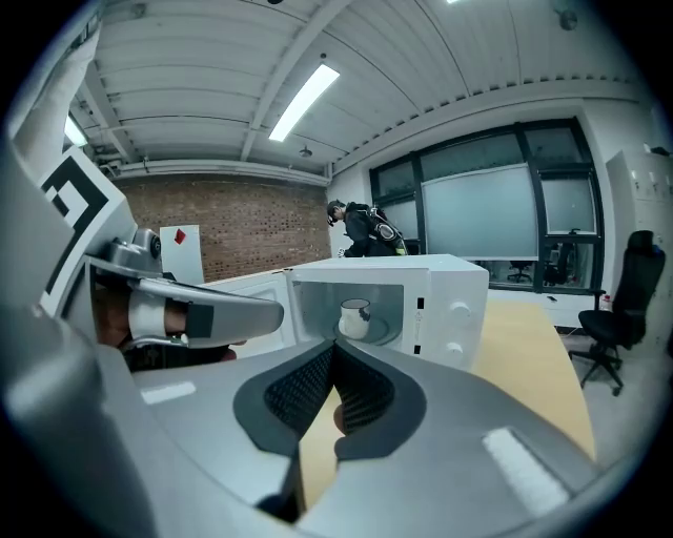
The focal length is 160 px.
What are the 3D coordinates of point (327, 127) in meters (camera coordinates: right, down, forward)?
(-0.152, -2.069, 1.960)

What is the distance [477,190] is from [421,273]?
244.5cm

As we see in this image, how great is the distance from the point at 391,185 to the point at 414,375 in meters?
3.211

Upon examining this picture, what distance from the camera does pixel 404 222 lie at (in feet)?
8.508

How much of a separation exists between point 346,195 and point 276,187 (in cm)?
144.0

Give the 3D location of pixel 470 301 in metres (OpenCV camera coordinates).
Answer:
(0.210, 0.058, 0.206)

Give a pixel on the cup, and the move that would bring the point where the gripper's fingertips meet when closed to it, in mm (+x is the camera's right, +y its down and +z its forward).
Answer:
[357,316], offset (56, 79, 284)

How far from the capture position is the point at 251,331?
92 mm

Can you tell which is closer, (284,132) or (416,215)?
(284,132)

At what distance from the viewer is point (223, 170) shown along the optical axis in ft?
6.787

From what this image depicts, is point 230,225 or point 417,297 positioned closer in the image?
point 417,297

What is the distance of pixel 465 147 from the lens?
5.325 ft

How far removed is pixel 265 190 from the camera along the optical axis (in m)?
2.744

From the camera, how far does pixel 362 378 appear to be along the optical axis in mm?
77

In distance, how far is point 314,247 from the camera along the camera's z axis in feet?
11.456

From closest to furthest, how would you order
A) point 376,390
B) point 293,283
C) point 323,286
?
point 376,390
point 293,283
point 323,286

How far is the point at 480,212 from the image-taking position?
1664 mm

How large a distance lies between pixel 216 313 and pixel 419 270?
28.9 cm
